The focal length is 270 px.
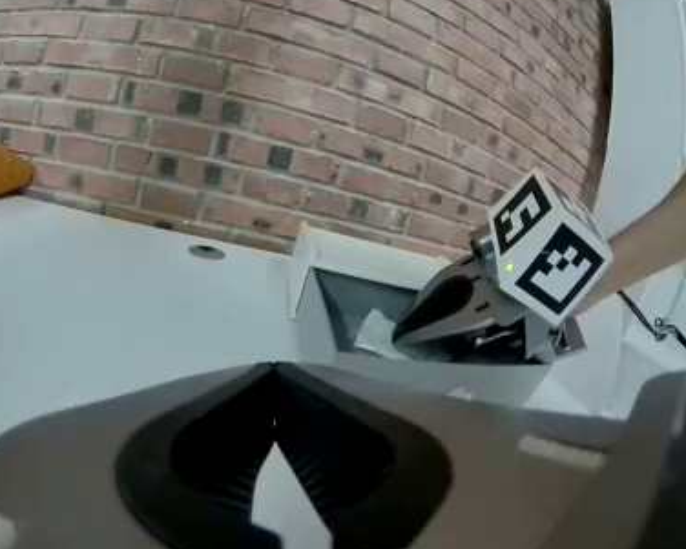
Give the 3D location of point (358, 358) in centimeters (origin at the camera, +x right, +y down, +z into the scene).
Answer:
(1.1, 5.5, 18.5)

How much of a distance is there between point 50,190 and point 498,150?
977 mm

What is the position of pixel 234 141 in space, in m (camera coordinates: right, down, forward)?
(-0.180, -0.228, 0.409)

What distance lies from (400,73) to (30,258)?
664 millimetres

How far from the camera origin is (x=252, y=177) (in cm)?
44.6

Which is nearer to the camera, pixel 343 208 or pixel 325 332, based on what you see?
pixel 325 332

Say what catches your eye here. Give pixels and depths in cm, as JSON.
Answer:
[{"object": "brick wall", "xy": [243, 8], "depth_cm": 31.5}, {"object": "small round grommet", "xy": [205, 248], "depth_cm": 40.1}]

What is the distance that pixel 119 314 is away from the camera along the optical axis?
0.658ft

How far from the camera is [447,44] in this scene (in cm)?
46.4

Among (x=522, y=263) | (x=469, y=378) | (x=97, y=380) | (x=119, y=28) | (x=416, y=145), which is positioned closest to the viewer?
(x=97, y=380)

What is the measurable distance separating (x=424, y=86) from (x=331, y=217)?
33.0 cm

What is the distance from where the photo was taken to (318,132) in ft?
1.487

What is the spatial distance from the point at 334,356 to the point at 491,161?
64.8 centimetres

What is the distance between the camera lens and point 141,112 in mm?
330

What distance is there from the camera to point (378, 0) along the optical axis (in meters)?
0.384

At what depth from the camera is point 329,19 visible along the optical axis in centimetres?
37.2

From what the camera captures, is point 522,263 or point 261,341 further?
point 261,341

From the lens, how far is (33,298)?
15.5 centimetres
